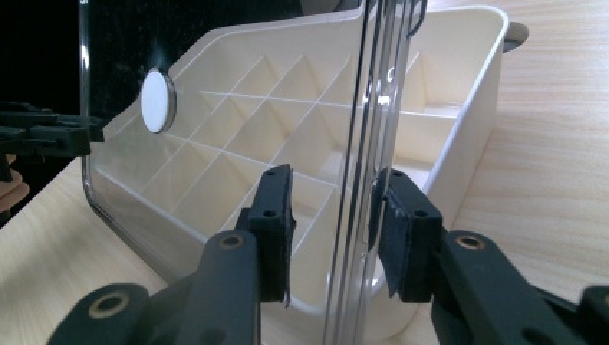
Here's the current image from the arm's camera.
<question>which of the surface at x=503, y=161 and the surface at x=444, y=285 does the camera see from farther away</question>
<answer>The surface at x=503, y=161 lies farther out.</answer>
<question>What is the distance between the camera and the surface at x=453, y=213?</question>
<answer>Somewhere near 17.8 centimetres.</answer>
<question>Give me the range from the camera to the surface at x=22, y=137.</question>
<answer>Maybe 25.0 centimetres.</answer>
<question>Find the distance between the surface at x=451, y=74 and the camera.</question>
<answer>Estimated at 22.7 centimetres.</answer>
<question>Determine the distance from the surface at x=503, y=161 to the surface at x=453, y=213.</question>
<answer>Roughly 5.7 centimetres in a straight line.</answer>
